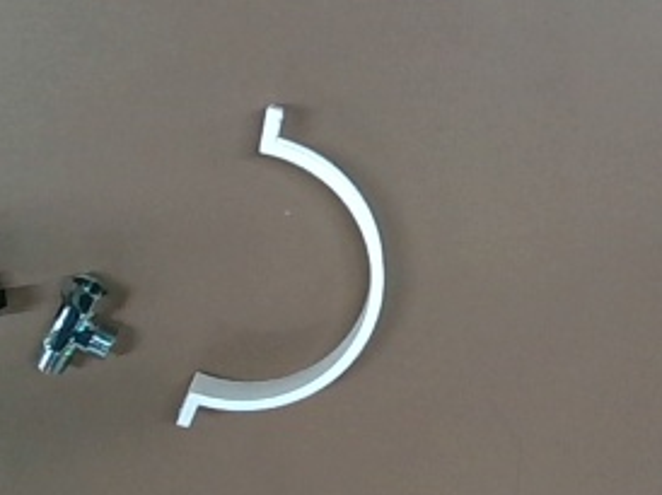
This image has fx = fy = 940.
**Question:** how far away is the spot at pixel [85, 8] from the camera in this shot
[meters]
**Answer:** 0.526

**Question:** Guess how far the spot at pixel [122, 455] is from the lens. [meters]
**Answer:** 0.590

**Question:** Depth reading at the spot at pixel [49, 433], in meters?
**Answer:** 0.587

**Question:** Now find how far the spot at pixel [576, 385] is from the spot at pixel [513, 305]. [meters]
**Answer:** 0.066

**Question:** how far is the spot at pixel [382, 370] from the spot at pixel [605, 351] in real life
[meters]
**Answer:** 0.137

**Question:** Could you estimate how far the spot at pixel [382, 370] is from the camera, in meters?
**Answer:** 0.573

